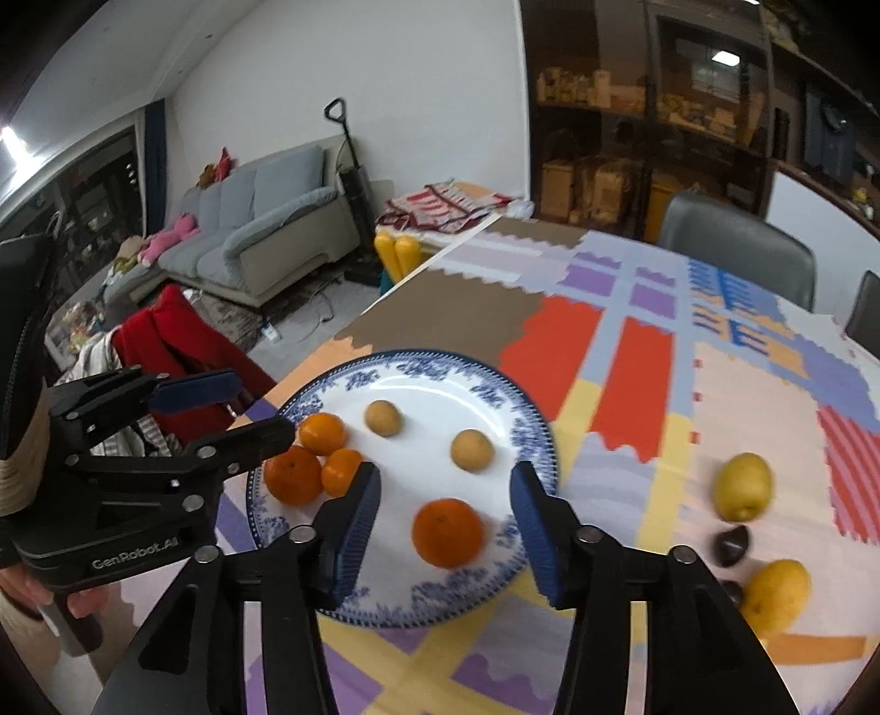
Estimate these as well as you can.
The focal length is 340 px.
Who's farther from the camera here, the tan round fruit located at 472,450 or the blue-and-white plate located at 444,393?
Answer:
the blue-and-white plate
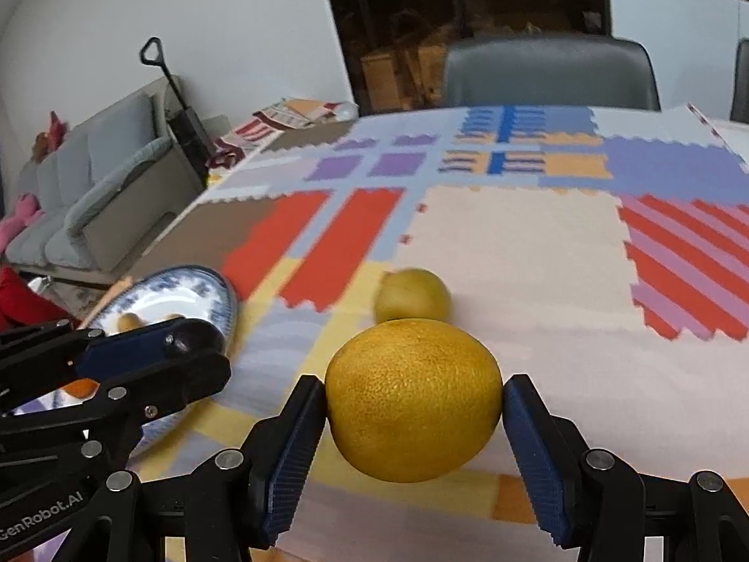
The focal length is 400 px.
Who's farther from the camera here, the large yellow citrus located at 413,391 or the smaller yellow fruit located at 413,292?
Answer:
the smaller yellow fruit
